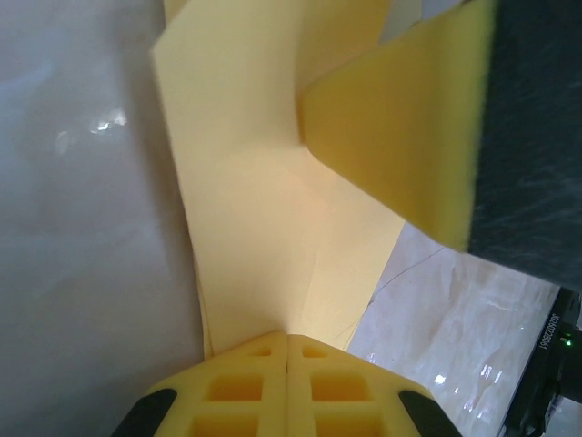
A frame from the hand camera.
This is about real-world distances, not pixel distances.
A straight line from pixel (x=191, y=302) to pixel (x=284, y=96) would be 51 mm long.
From the lens, pixel (x=191, y=302) is about 76 mm away.
Pixel (x=535, y=398) sits 291 mm from the camera.
From where the picture was taken, pixel (x=257, y=109) is about 80 mm away.
Relative to the camera, pixel (x=401, y=282) sits at a depth of 135 mm.
